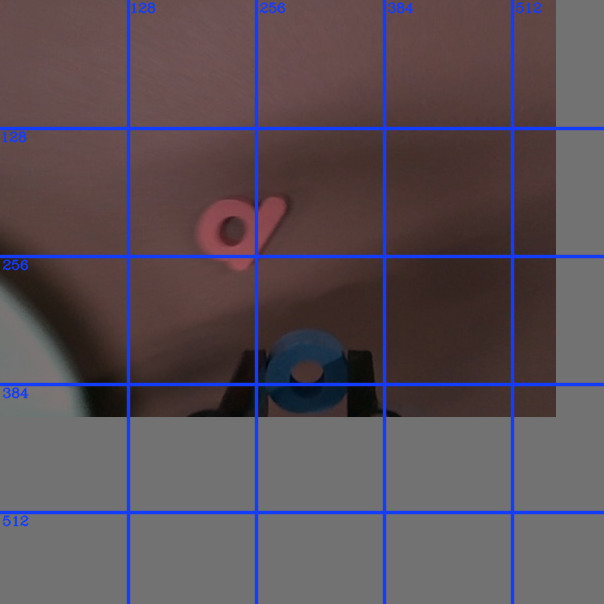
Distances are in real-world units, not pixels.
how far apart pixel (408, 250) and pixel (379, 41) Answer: 8.2 centimeters
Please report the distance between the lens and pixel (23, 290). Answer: 21.1 centimeters
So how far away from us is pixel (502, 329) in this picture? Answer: 21.1 centimeters
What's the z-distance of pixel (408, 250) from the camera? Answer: 20.5 centimeters
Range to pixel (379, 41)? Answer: 18.8 centimeters
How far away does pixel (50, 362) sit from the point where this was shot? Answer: 18.8 centimeters
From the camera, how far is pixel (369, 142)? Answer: 19.6 centimeters
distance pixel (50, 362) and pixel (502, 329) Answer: 17.1 centimeters
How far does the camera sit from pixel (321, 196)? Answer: 20.1 centimeters
